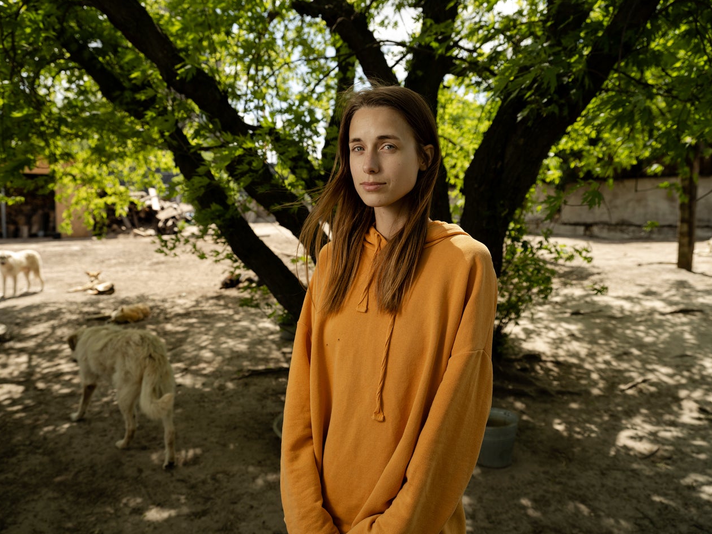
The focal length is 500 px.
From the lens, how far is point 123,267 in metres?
14.2

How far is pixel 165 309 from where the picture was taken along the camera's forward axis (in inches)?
389

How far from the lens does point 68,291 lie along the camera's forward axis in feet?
37.1

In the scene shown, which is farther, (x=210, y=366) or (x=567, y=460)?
(x=210, y=366)

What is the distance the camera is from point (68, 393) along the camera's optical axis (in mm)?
5795

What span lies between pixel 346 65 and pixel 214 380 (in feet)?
13.2

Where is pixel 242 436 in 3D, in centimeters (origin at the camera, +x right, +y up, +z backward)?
(-109, -163, -476)

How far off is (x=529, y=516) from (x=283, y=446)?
2799 millimetres

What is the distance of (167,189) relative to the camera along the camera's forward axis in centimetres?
415

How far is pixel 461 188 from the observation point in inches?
212

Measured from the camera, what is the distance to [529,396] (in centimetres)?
573

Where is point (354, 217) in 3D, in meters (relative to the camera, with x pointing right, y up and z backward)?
(-0.01, 0.16, -1.62)

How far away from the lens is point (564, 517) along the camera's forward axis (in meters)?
3.55

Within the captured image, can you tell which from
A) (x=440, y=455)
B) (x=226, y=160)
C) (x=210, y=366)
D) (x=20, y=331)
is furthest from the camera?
(x=20, y=331)

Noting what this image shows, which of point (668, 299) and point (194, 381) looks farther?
point (668, 299)

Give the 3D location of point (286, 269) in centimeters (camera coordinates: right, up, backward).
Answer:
(-65, -3, -467)

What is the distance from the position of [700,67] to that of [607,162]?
214cm

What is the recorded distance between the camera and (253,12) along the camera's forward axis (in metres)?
4.12

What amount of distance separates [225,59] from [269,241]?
1227 centimetres

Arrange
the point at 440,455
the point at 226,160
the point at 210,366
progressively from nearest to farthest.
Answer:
the point at 440,455
the point at 226,160
the point at 210,366

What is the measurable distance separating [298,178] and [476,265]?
9.11 ft

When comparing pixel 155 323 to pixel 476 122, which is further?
pixel 155 323

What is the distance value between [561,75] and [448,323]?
9.54ft
